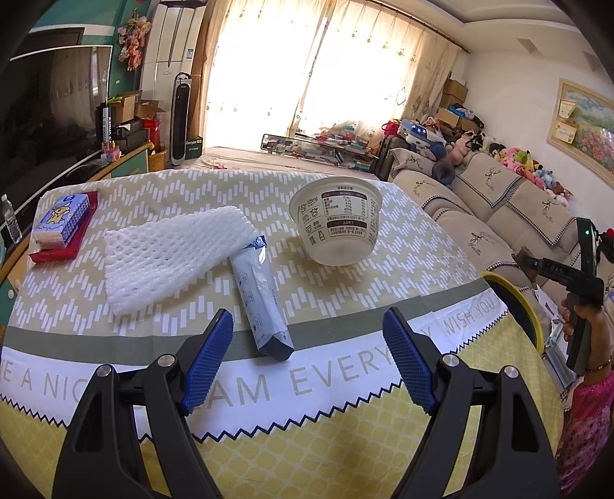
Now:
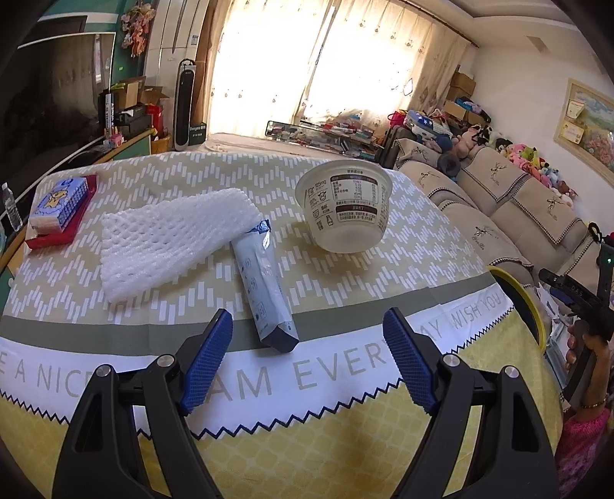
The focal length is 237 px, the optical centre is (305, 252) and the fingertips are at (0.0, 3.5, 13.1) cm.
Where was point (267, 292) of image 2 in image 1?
[264, 304]
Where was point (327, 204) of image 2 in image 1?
[319, 220]
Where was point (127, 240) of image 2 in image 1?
[130, 256]
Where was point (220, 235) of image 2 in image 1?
[218, 252]
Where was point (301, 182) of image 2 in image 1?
[295, 199]
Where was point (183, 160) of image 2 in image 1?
[181, 178]
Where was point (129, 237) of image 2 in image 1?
[131, 253]
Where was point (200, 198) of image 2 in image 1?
[198, 216]
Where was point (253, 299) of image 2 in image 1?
[250, 311]
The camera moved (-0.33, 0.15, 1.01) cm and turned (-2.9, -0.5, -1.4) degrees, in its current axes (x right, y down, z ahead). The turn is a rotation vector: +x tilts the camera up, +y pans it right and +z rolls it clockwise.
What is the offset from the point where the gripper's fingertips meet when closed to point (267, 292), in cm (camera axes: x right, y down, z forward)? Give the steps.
In image 1: (264, 304)
Lens distortion: small
Corrected for the turn = (264, 304) rotated by (2.9, 0.5, 1.4) degrees = (265, 291)
Shift in x = 265 - 267 = -2 px, too small to triangulate
Depth by eye ≈ 13.9 cm
Right of the camera = (x - centre x) · depth / focal length = (267 - 305) · 13.9 / 237 = -2.2 cm
Down from the camera = (y - centre y) · depth / focal length = (292 - 252) · 13.9 / 237 = 2.3 cm
From the fingertips = (right, down, depth) - fingertips = (-2.2, 2.3, 13.9) - (0.0, 3.5, 13.1) = (-2.2, -1.2, 0.8) cm
Between the fingers? maybe
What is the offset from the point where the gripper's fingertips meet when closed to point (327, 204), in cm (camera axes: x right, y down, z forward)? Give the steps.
In image 1: (319, 220)
Lens distortion: small
Corrected for the turn = (319, 220) rotated by (2.9, 0.5, 1.4) degrees = (322, 208)
Shift in x = 322 - 327 = -5 px, too small to triangulate
Depth by eye ≈ 17.9 cm
Right of the camera ≈ 1.8 cm
Down from the camera ≈ -3.7 cm
From the fingertips = (right, down, depth) - fingertips = (1.8, -3.7, 17.9) - (0.0, 3.5, 13.1) = (1.8, -7.2, 4.8) cm
Between the fingers? no
